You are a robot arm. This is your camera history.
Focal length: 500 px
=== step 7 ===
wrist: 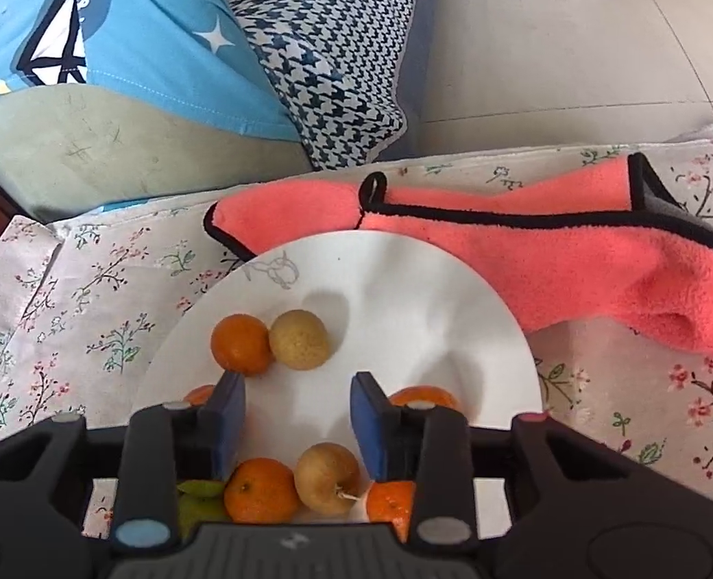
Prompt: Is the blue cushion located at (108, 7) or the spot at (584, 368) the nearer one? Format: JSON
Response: {"result": "spot at (584, 368)"}

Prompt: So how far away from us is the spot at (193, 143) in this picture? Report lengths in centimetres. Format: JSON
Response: {"result_cm": 34.5}

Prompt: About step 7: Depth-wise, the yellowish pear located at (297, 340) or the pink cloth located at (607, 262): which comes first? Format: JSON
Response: {"result": "pink cloth"}

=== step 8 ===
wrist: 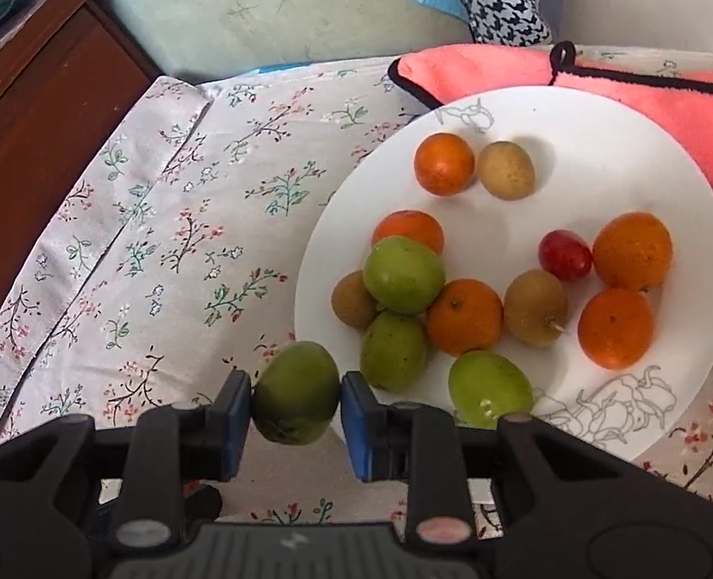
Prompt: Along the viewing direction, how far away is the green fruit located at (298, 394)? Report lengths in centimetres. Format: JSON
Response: {"result_cm": 13.5}

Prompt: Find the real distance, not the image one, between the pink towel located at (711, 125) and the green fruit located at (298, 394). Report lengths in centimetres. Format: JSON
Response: {"result_cm": 20.3}

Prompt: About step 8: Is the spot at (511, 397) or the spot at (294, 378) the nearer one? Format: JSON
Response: {"result": "spot at (294, 378)"}

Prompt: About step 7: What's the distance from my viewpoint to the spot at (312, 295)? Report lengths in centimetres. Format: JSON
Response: {"result_cm": 25.5}

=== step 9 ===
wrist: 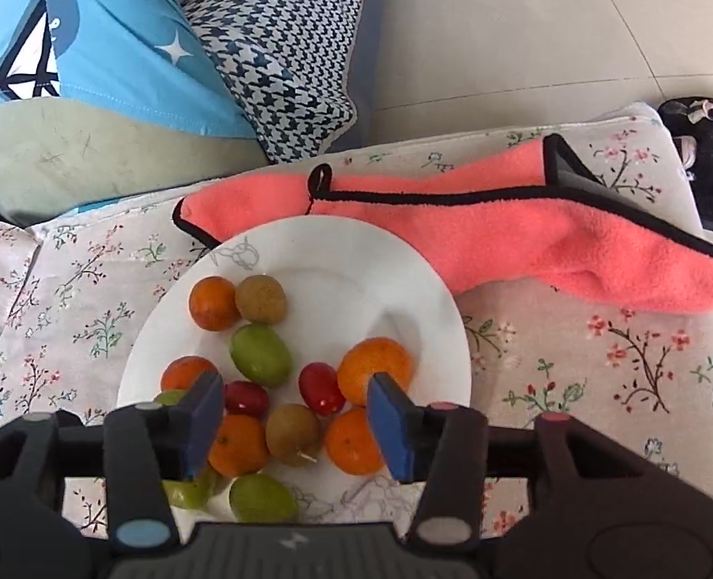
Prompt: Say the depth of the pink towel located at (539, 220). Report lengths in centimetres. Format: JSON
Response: {"result_cm": 22.4}

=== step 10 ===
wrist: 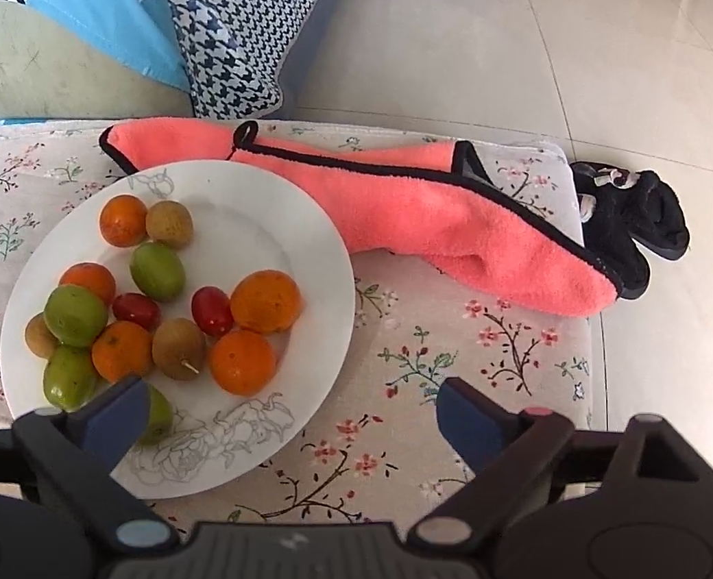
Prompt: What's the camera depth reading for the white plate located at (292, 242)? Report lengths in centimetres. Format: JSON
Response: {"result_cm": 27.3}

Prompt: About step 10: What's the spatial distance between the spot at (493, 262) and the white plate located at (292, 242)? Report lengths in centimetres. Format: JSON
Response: {"result_cm": 10.7}

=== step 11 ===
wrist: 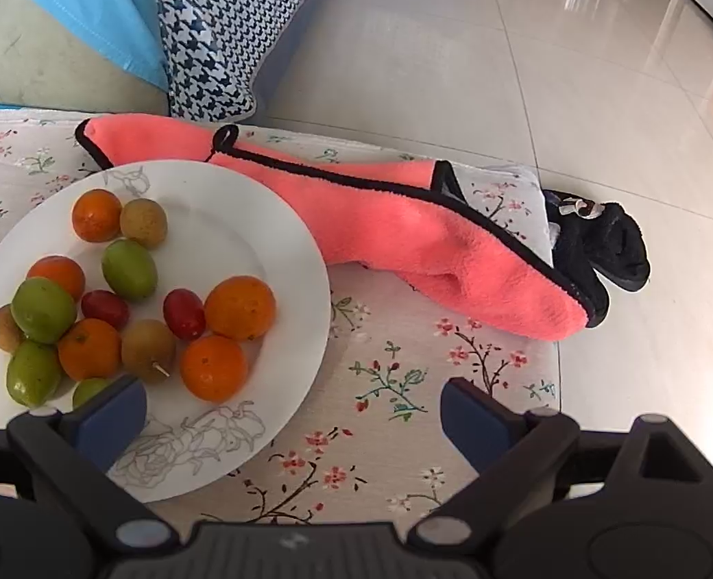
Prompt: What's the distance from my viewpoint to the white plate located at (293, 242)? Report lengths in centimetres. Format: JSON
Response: {"result_cm": 26.8}

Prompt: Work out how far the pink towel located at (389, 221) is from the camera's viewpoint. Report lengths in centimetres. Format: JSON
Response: {"result_cm": 26.2}

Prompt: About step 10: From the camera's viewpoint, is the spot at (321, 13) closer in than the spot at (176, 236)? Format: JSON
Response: {"result": false}

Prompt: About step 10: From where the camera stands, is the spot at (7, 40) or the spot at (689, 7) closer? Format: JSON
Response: {"result": "spot at (7, 40)"}

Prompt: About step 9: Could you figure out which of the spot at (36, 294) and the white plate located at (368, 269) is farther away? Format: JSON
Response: {"result": "spot at (36, 294)"}

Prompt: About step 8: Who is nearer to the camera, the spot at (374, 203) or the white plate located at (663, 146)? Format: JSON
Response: {"result": "white plate located at (663, 146)"}

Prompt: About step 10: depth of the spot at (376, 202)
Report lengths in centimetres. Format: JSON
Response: {"result_cm": 26.1}

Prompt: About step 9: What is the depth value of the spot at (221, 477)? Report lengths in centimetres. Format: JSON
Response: {"result_cm": 24.1}

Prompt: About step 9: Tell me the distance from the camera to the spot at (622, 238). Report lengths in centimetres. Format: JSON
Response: {"result_cm": 20.1}

